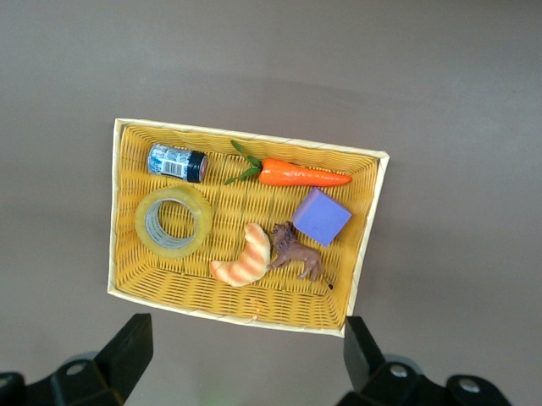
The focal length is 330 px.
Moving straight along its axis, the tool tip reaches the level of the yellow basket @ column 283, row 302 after 36.8 cm.
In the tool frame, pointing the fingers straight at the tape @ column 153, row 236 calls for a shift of 17.6 cm to the left and 3.3 cm down.
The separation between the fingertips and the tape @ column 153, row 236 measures 40.1 cm.
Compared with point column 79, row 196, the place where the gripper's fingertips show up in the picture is lower.
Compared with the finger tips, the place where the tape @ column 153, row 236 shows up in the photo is higher.
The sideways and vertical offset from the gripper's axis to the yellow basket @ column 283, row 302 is 3.1 cm to the right and 14.8 cm down.
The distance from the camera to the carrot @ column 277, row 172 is 49.1 cm.
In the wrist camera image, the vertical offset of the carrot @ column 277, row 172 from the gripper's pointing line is 6.8 cm up.
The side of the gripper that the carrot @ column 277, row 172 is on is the right.
